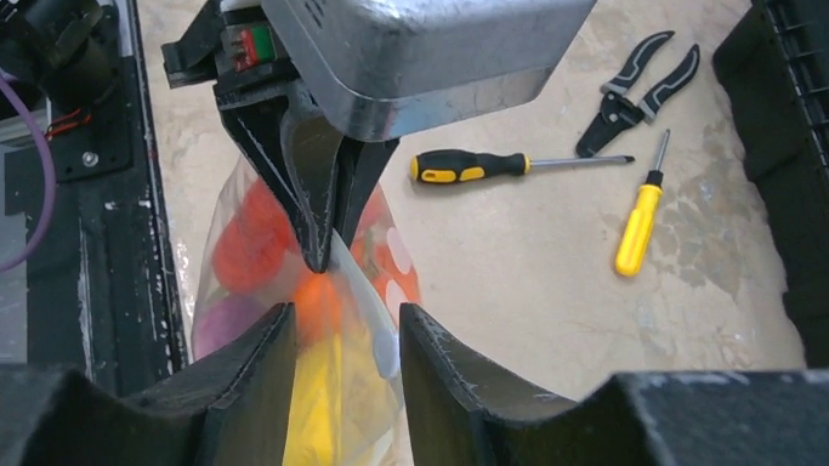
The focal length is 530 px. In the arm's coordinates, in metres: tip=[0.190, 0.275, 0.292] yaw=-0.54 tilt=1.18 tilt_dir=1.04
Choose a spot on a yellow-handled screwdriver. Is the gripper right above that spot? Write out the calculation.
Yellow-handled screwdriver: at (641, 217)
Going straight down, the gripper lands at: (358, 388)
Offset right in the picture ≈ 0.236 m
Offset up in the picture ≈ 0.126 m
Picture right, in the arm's axes = (cos(yaw), sin(yaw)) = (cos(-0.54), sin(-0.54)) = (0.858, -0.514)
Picture up, in the arm's axes = (-sin(yaw), cos(yaw)) = (0.514, 0.858)
Move = offset right × picture right + offset up × picture up = 0.236 × (0.858, -0.514) + 0.126 × (0.514, 0.858) = (0.267, -0.013) m
Goal = tip + move = (0.190, 0.275) + (0.267, -0.013) = (0.457, 0.262) m
Distance to move = √(0.267² + (-0.013)²) = 0.267 m
Lined up (within 0.02 m)? 0.267 ≥ 0.02, so no
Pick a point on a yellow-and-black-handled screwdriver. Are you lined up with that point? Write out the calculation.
Yellow-and-black-handled screwdriver: at (441, 168)
Going straight down, the gripper lands at: (358, 388)
Offset right in the picture ≈ 0.073 m
Offset up in the picture ≈ 0.171 m
Picture right, in the arm's axes = (cos(yaw), sin(yaw)) = (cos(-0.54), sin(-0.54)) = (0.858, -0.514)
Picture up, in the arm's axes = (-sin(yaw), cos(yaw)) = (0.514, 0.858)
Move = offset right × picture right + offset up × picture up = 0.073 × (0.858, -0.514) + 0.171 × (0.514, 0.858) = (0.151, 0.109) m
Goal = tip + move = (0.190, 0.275) + (0.151, 0.109) = (0.341, 0.384) m
Distance to move = √(0.151² + 0.109²) = 0.186 m
Lined up (within 0.02 m)? 0.186 ≥ 0.02, so no
